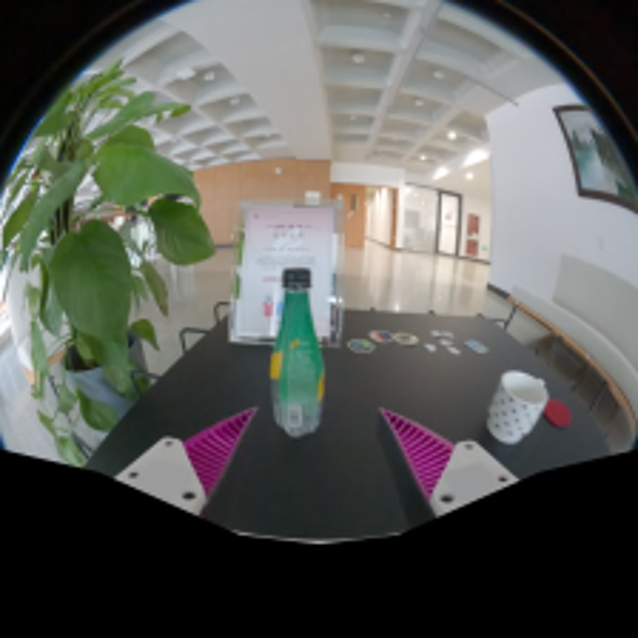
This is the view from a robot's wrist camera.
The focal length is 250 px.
Which one is less deep in the scene, pixel [300, 434] or pixel [357, 135]? Reply in plain English.
Going with pixel [300, 434].

Could you estimate how far pixel [465, 306] is from the camera? Reply in plain English.
I'd say 2.452 m.

Pixel [414, 229] — depth? Reply in plain English.
Looks like 7.118 m.

